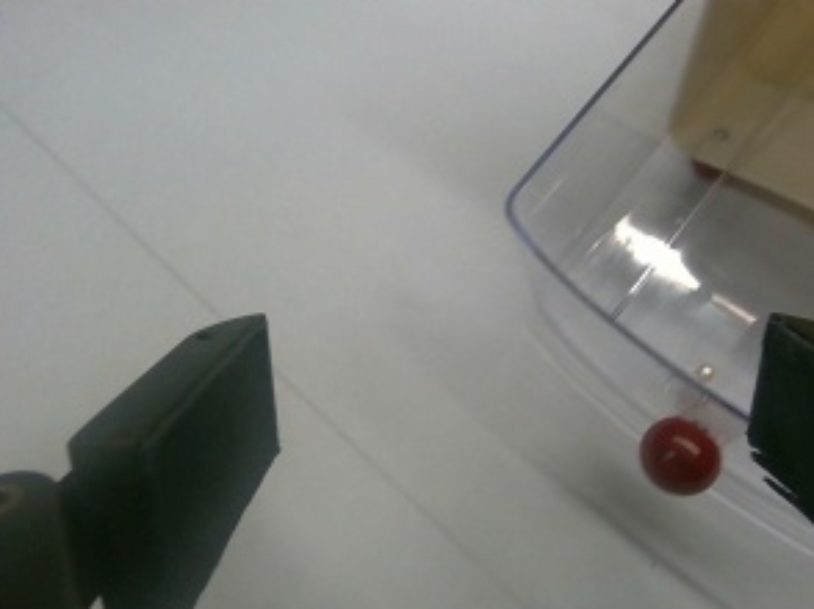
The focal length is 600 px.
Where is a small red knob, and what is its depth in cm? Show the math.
Location: (676, 447)
Edges: (651, 428), (710, 487)
Size in pixels = √((710 - 651)² + (487 - 428)²) = 83 px
True size ≈ 1.7 cm
Distance = focal length × true size / size in pixels = 600 × 1.7 / 83 = 12.3 cm
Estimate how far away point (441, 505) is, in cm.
16.4
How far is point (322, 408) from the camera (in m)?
0.18
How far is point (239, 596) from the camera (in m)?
0.16
